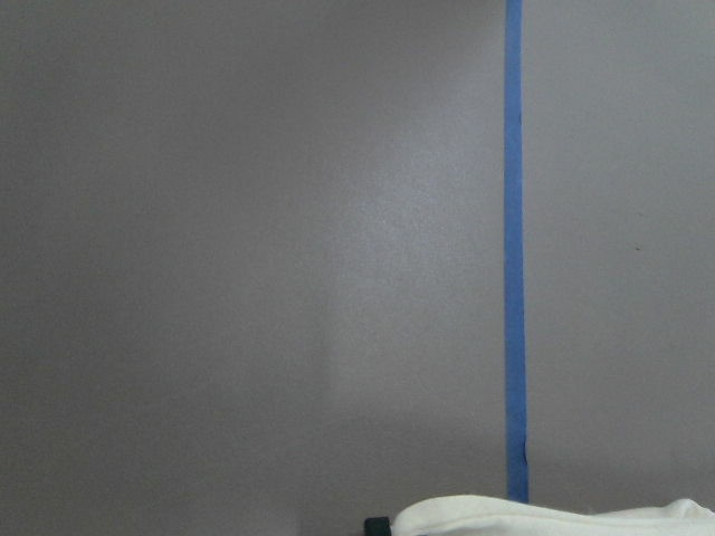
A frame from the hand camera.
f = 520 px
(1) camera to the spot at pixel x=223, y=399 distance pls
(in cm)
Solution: 17.4
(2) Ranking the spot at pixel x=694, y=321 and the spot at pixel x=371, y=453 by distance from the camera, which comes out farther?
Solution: spot at pixel x=694, y=321
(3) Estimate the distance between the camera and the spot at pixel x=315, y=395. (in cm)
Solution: 18.5
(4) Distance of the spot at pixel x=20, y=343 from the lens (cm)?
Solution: 15.9
